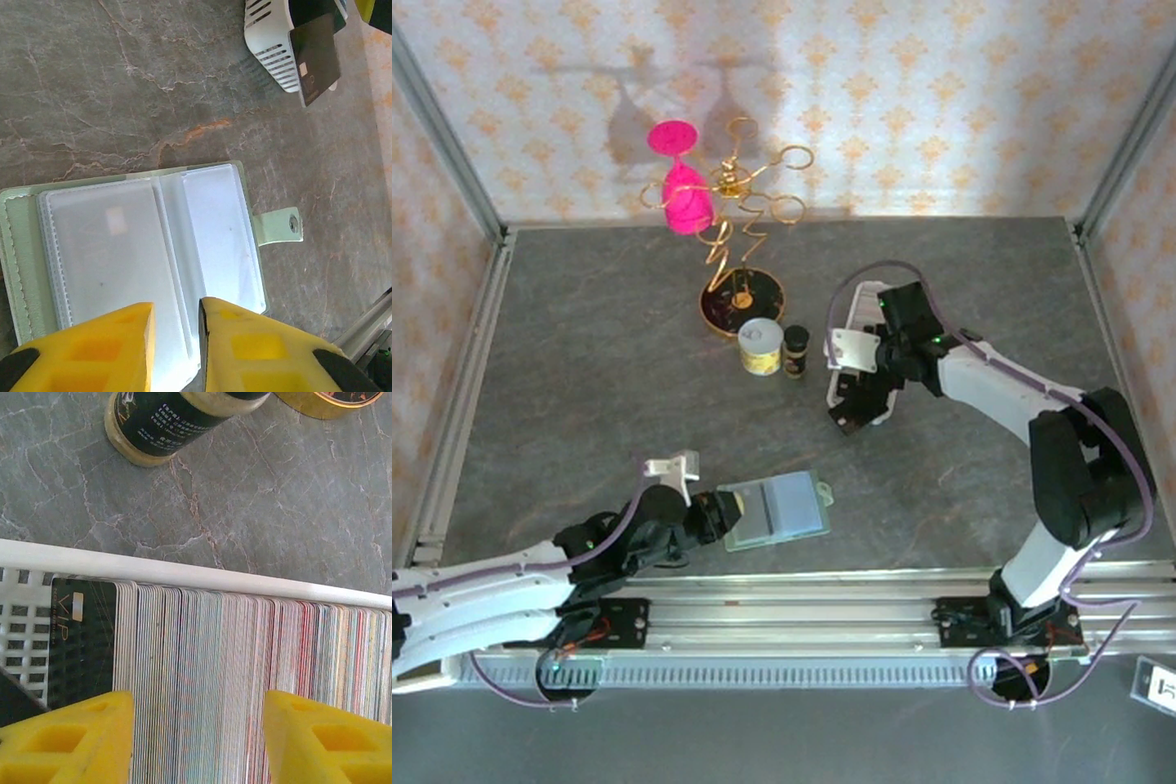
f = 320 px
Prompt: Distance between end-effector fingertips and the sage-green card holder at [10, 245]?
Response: 5.6 centimetres.

